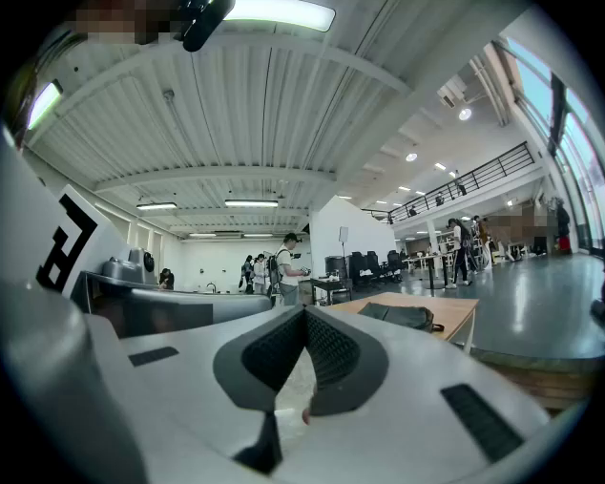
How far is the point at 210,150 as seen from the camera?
6.087 feet

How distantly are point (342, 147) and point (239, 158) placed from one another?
1767 millimetres

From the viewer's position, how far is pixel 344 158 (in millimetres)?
2325

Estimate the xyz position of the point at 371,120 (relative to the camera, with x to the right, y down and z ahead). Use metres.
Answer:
(0.954, -1.670, 1.490)

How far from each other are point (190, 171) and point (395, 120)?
3.36 metres

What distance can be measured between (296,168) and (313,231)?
2208mm

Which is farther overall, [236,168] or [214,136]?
[236,168]

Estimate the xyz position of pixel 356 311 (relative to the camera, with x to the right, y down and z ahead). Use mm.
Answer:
(477, 625, 1170)

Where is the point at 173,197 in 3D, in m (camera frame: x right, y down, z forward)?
(-3.509, -1.175, 3.022)

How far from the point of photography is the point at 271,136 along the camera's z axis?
1.80 metres

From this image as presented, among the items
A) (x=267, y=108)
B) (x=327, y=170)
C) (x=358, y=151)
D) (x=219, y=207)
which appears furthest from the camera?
(x=219, y=207)

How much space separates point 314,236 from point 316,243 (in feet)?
0.81

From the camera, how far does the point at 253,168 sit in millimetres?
2387

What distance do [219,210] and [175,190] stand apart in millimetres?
1437

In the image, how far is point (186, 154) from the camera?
1.79m

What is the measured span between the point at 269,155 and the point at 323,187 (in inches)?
60.30

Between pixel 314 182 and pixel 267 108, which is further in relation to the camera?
pixel 314 182

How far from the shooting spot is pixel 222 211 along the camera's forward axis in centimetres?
403.5

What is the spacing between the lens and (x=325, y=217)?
15.471ft

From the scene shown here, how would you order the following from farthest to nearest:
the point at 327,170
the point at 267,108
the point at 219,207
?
the point at 219,207 > the point at 327,170 > the point at 267,108

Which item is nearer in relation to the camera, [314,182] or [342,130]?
[342,130]

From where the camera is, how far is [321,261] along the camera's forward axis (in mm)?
4384

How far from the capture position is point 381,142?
63.29 inches
